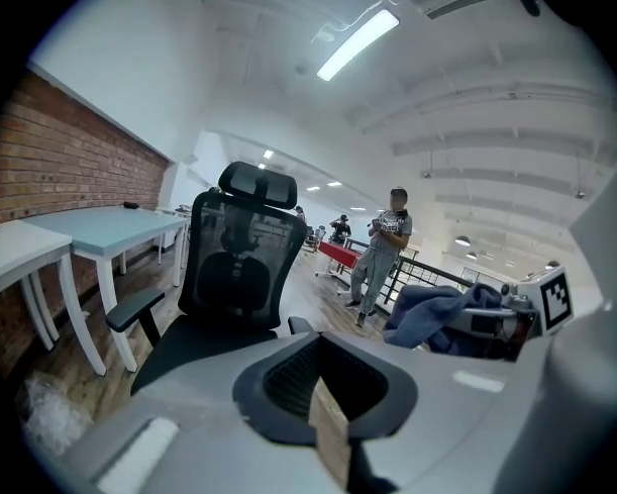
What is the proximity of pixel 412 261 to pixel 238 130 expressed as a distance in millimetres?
3441

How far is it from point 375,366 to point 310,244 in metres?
5.292

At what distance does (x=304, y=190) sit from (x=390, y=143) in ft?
10.565

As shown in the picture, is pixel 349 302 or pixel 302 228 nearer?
pixel 302 228

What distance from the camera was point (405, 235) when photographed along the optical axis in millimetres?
1528

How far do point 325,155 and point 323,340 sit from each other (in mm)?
3193

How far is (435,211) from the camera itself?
4345mm

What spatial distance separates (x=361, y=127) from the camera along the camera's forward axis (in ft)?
8.659

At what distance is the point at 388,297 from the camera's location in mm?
2305

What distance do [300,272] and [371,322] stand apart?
1.724 meters

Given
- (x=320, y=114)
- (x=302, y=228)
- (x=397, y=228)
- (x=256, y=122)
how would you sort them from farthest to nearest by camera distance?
(x=320, y=114) > (x=256, y=122) > (x=397, y=228) > (x=302, y=228)

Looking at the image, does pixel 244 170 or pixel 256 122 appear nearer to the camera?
pixel 244 170

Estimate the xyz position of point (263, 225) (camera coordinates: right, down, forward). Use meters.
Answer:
(-0.203, -0.096, 0.668)

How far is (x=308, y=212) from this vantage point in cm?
559.7

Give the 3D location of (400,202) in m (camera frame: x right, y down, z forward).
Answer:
(1.090, -0.544, 1.621)

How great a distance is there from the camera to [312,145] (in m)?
2.552

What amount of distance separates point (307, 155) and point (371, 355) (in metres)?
3.051

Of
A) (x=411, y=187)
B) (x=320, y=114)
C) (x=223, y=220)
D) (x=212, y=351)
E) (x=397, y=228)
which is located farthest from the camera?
(x=411, y=187)

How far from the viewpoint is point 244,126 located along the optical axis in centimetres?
204.6

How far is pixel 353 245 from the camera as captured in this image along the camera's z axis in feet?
13.487

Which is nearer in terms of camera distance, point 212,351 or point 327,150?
point 212,351

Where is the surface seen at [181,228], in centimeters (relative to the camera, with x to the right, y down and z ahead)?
(-127.7, -19.6, 129.2)

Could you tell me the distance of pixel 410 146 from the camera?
2.700 meters
